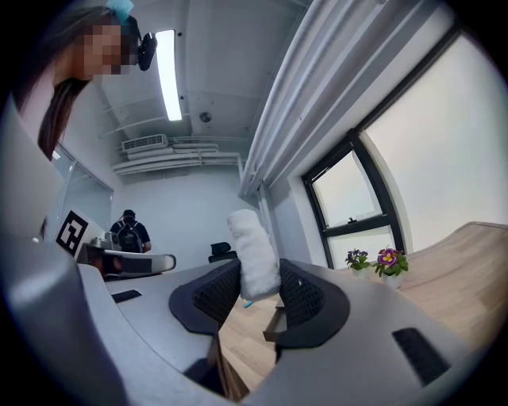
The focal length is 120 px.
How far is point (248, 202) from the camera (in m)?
2.517
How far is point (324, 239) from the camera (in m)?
1.432
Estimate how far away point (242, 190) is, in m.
2.301
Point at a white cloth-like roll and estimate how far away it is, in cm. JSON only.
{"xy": [259, 277], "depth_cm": 9.3}
